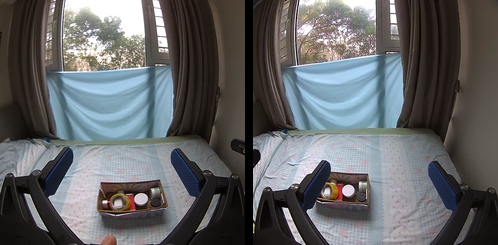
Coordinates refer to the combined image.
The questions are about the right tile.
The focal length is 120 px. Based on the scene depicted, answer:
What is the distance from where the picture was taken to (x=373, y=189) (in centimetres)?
56.7

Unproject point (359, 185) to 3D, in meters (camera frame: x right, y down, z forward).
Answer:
(-0.083, 0.319, 0.521)

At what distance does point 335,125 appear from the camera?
1.269m

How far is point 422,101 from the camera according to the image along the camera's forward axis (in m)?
0.861

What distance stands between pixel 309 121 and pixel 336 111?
1.336ft

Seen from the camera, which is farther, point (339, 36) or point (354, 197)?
point (339, 36)

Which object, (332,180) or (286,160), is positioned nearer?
(332,180)

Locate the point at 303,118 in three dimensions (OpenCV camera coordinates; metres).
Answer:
(-0.884, -0.064, 1.232)

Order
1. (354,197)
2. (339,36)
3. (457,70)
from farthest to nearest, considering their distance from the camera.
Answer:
(339,36), (457,70), (354,197)

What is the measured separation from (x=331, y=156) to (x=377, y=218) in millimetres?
524

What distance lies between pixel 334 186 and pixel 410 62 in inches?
35.86

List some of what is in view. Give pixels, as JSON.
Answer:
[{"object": "wall", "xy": [491, 113]}]

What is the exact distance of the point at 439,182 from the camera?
0.081m

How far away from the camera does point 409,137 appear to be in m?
0.896

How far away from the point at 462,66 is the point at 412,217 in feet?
3.588

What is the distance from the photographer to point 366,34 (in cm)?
81.0

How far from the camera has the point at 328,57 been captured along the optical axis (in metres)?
0.912

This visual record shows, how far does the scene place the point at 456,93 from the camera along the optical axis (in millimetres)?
758
